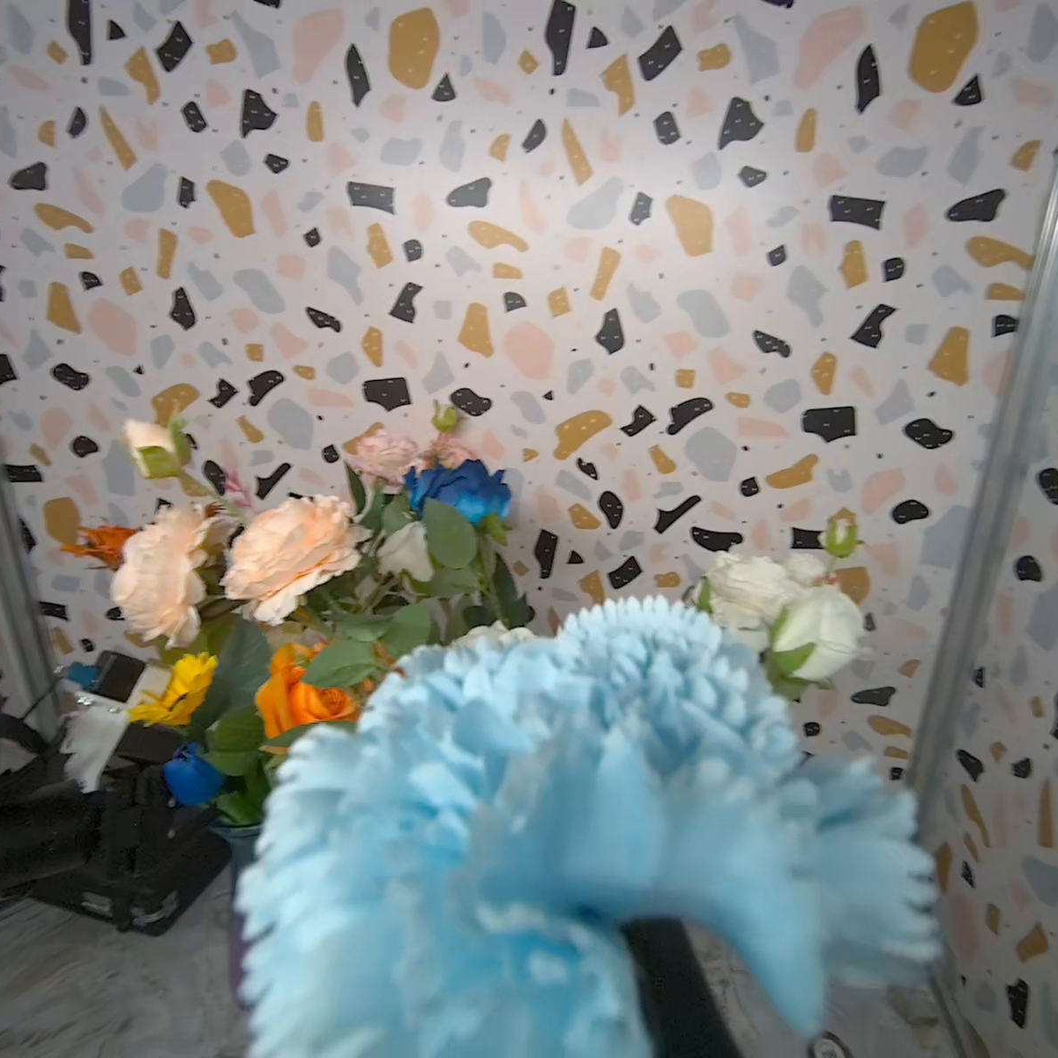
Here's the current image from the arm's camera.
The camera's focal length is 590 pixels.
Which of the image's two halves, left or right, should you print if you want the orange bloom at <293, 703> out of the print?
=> Right
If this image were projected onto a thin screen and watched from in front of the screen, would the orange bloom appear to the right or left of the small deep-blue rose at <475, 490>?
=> Left
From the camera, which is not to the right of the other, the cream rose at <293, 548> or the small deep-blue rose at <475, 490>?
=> The cream rose
